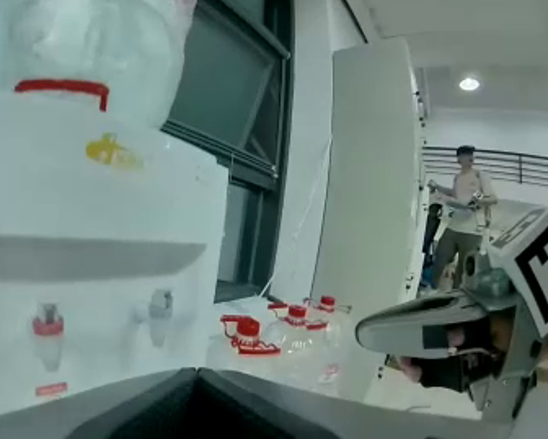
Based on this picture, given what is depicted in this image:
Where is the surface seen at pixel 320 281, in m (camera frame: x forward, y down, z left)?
(1.298, 0.315, -0.248)

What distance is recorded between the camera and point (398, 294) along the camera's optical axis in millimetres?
1105

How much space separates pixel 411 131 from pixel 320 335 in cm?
98.8

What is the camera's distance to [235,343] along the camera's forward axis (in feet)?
1.922

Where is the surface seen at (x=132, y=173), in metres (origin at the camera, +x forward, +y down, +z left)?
(0.186, -0.042, 0.117)

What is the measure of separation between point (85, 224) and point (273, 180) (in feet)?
4.336

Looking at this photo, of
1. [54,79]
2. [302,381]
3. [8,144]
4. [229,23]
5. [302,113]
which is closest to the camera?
[8,144]

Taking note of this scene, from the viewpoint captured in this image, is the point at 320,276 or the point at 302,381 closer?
the point at 302,381

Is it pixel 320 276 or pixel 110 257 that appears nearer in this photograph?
pixel 110 257

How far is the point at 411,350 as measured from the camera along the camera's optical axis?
18.3cm

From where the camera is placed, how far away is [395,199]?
1.165 metres

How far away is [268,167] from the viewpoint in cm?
138.2

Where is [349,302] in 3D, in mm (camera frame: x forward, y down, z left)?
(1208, 395, -383)

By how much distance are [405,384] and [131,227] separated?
184.9 centimetres

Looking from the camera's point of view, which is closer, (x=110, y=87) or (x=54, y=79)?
(x=54, y=79)

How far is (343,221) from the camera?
1279 mm

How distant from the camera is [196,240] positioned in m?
0.258

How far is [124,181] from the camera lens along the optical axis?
0.179m

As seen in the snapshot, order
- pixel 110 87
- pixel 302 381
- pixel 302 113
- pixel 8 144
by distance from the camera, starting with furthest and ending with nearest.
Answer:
1. pixel 302 113
2. pixel 302 381
3. pixel 110 87
4. pixel 8 144

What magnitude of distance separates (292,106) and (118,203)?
4.871ft

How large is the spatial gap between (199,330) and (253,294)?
1.163 metres

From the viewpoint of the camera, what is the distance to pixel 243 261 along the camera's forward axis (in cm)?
151.4

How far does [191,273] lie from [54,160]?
7.81 inches
